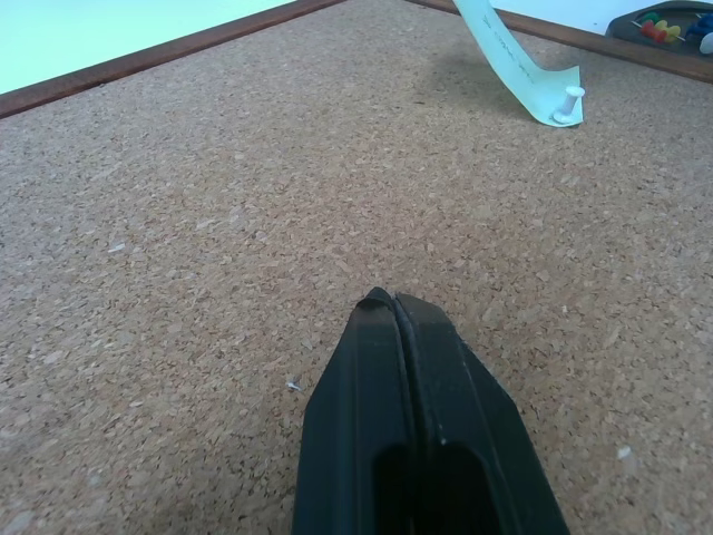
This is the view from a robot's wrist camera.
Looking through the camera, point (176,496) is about 8.1 cm away.
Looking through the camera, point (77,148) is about 16.0 cm away.
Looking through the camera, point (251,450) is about 8.6 cm away.
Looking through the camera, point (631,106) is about 17.8 cm away.
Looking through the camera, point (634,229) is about 12.8 cm away.
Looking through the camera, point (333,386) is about 7.3 cm away.
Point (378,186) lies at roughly 14.3 cm from the camera.
